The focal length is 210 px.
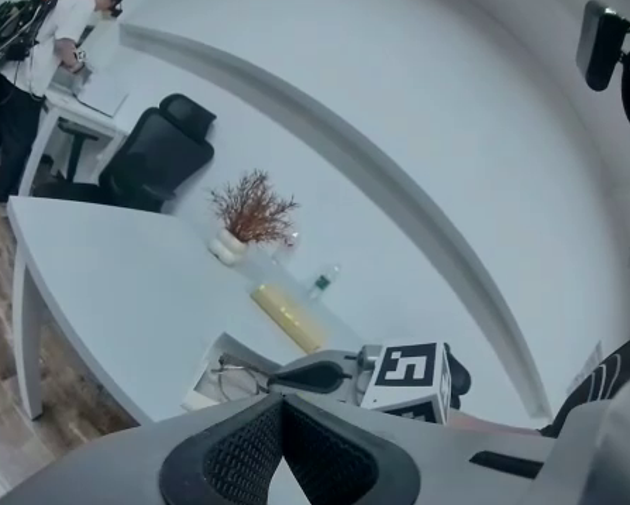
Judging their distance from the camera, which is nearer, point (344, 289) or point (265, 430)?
point (265, 430)

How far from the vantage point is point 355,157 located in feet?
3.606

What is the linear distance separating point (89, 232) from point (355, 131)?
1.049 metres

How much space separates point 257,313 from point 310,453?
1.397 ft

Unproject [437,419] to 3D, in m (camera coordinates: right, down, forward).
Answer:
(0.108, 0.131, 0.136)

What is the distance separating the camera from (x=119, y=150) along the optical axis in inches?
33.97

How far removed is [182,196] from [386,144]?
3.617 ft

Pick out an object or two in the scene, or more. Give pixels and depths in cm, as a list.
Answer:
- case (205, 377): 19.2 cm

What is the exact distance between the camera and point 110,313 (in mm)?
169

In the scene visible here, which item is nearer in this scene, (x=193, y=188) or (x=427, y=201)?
(x=427, y=201)

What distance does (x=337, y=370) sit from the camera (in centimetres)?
22.9

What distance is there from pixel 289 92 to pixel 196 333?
121.0cm

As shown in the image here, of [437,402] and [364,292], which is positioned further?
[364,292]

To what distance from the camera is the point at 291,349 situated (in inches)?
17.57

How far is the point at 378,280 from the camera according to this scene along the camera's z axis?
3.662ft

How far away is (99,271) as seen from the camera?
19.8cm

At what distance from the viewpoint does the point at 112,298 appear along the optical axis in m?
0.187

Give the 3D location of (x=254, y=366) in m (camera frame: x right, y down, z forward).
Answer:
(-0.076, 0.147, 0.243)
